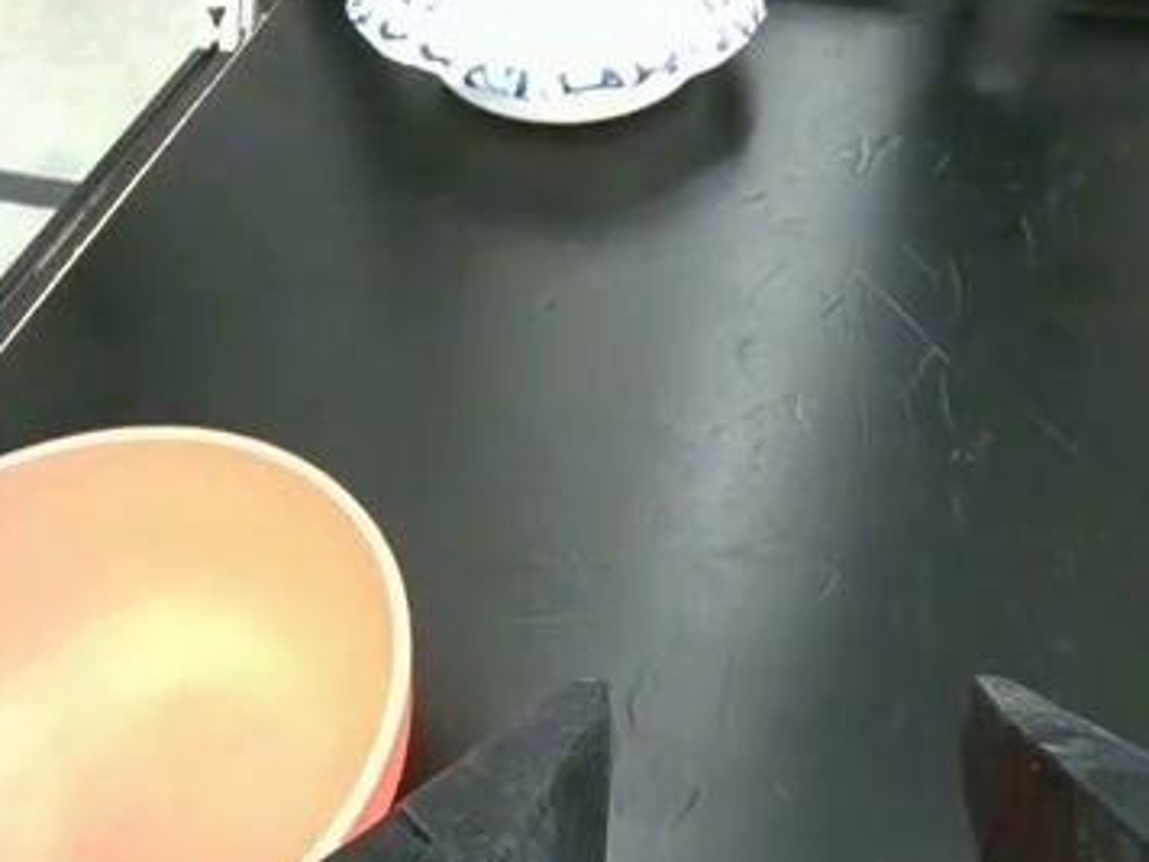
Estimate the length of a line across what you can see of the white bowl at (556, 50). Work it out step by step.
Actual size ≈ 14.9 cm
Edges: (382, 53), (734, 53)
Size in the image = 734 - 382 = 352 px
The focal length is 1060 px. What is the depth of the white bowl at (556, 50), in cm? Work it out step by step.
Depth = focal length × actual size / size in the image = 1060 × 14.9 / 352 = 44.9 cm
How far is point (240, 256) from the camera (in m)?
0.424
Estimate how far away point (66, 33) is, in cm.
212.6
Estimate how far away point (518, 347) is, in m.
0.396
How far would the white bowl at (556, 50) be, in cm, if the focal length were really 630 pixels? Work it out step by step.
Depth = focal length × actual size / size in the image = 630 × 14.9 / 352 = 26.7 cm
